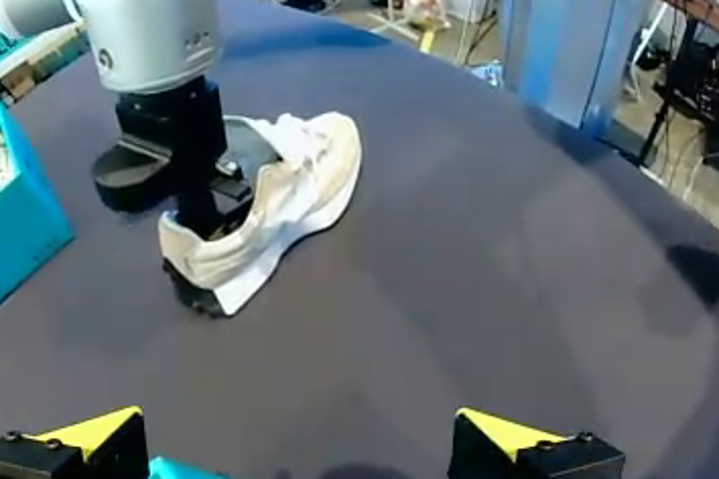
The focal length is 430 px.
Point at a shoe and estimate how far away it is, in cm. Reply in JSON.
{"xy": [303, 187], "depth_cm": 43.9}
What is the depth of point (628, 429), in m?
0.30
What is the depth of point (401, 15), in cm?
224.0
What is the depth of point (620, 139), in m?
1.51
